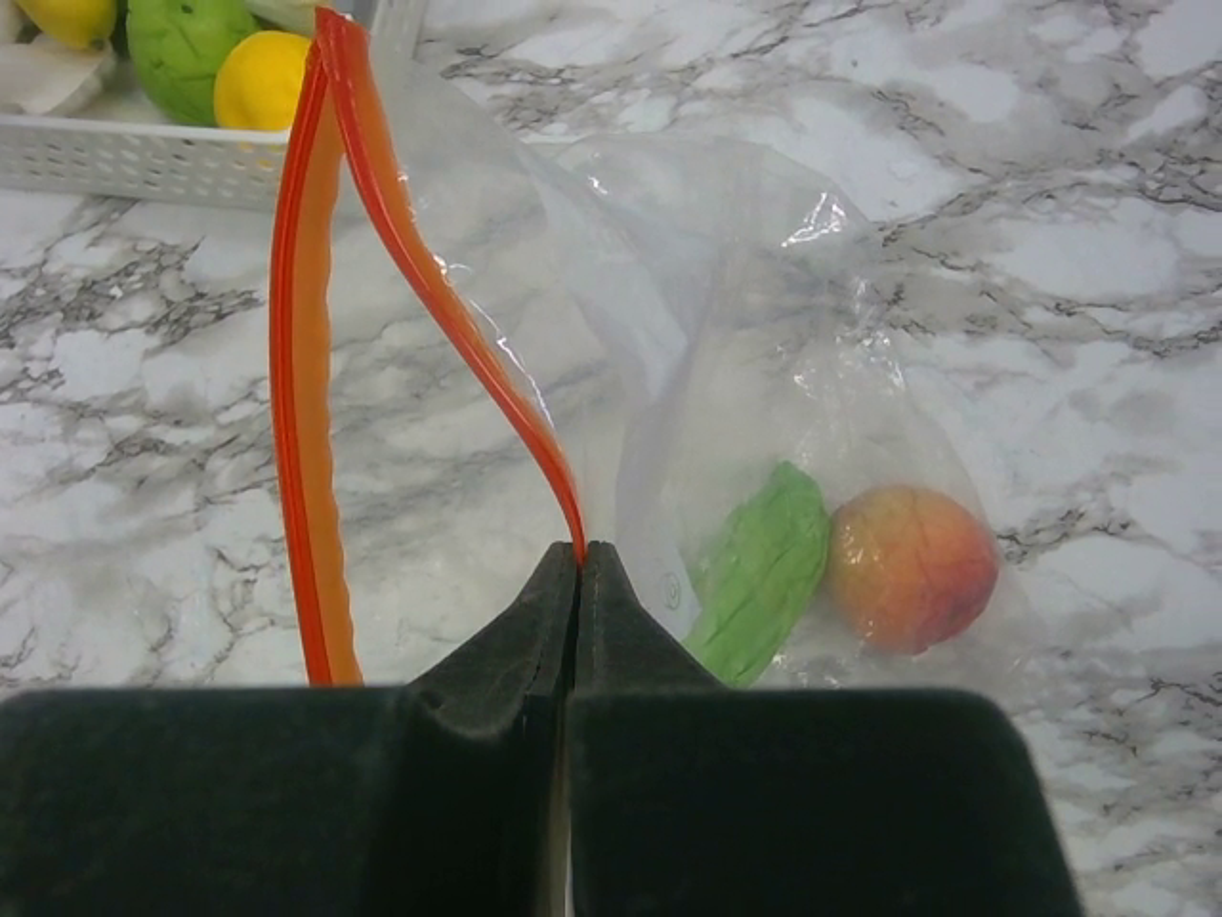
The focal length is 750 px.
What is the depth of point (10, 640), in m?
0.385
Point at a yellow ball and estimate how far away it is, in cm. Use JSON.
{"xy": [260, 77], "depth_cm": 34.3}
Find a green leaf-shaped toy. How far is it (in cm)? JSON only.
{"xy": [757, 574], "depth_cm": 30.0}
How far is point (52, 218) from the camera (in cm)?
43.1
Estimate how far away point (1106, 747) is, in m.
0.306
